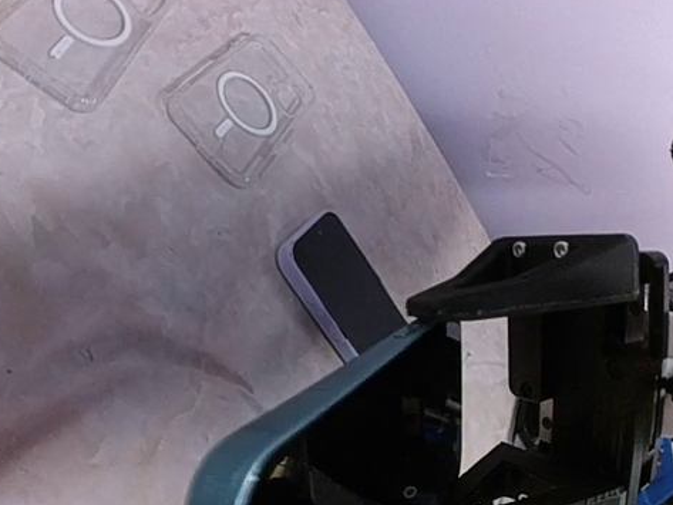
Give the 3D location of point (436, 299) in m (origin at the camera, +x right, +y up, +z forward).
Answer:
(0.029, -0.014, 0.143)

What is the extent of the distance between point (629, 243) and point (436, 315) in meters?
0.074

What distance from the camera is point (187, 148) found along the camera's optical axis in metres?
0.282

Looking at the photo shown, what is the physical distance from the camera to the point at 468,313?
0.463ft

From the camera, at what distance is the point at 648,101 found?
1.883 feet

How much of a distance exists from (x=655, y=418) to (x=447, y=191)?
468mm

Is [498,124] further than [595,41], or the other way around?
[498,124]

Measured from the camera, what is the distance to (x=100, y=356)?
191 millimetres

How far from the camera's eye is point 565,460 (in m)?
0.187

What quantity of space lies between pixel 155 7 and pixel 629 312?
336 millimetres

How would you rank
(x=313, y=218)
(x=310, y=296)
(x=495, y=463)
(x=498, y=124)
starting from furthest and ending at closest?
(x=498, y=124), (x=313, y=218), (x=310, y=296), (x=495, y=463)

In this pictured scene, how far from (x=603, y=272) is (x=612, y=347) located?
0.149 ft

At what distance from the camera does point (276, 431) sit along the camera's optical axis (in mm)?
72

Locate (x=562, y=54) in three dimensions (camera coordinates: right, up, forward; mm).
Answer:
(302, 273, 600)

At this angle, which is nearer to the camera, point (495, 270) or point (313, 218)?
point (495, 270)

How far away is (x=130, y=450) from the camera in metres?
0.183

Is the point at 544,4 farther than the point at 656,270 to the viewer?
Yes

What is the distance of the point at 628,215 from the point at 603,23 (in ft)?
0.911

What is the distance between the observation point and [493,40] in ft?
2.077

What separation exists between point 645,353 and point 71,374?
0.224m

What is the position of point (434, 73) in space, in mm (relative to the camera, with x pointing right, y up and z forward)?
(138, 259, 684)

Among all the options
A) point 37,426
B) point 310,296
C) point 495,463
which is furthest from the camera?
point 310,296

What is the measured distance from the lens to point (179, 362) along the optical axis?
0.222m
